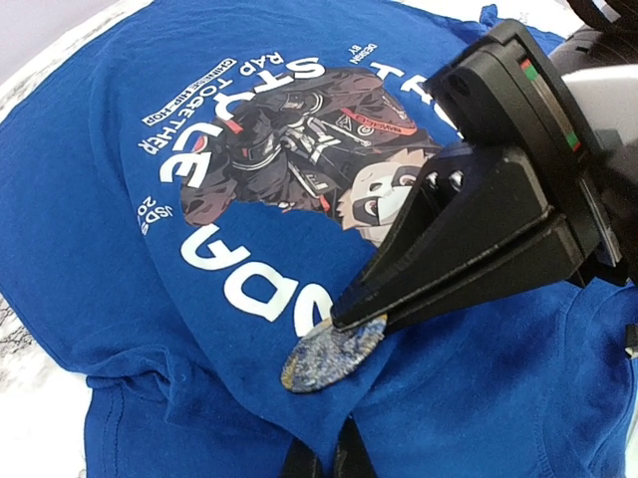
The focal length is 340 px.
(1) Compare the spot at (524,32) with the spot at (45,218): which one is closer to the camera?
Solution: The spot at (524,32)
(2) How far does the camera sit from the spot at (407,262)?
Solution: 9.9 centimeters
(3) At what distance from the camera does the spot at (302,63) appear?
Solution: 23.3 centimeters
(4) How far away from the viewer does the spot at (240,87) sit?
Solution: 22.0 centimeters
(5) dist the spot at (473,358) to the spot at (524,32)?
Solution: 13.1 centimeters
(6) How much further from the lens than the spot at (473,358) is the spot at (183,213)?
Solution: 2.9 centimeters
